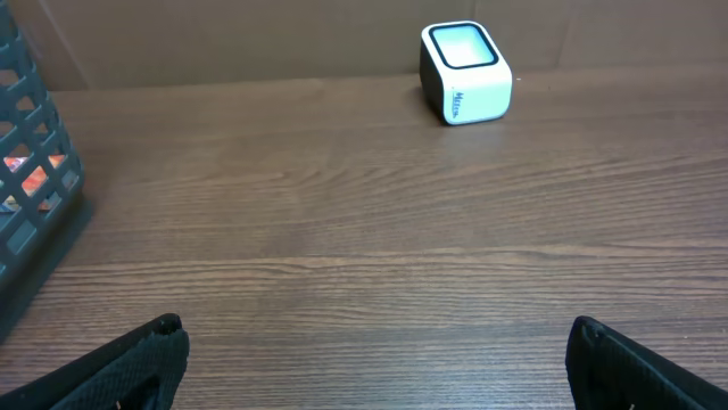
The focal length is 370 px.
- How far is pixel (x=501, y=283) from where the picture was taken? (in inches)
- Roughly 11.3 in.
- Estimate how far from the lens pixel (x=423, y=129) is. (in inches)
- Maybe 18.3 in.
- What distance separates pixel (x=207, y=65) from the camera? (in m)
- Depth: 0.587 m.
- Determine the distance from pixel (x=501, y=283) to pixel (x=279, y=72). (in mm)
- Just about 482 mm.
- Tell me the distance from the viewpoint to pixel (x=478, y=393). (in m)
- It's about 0.226 m away.
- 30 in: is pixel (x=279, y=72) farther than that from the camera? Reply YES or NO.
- NO
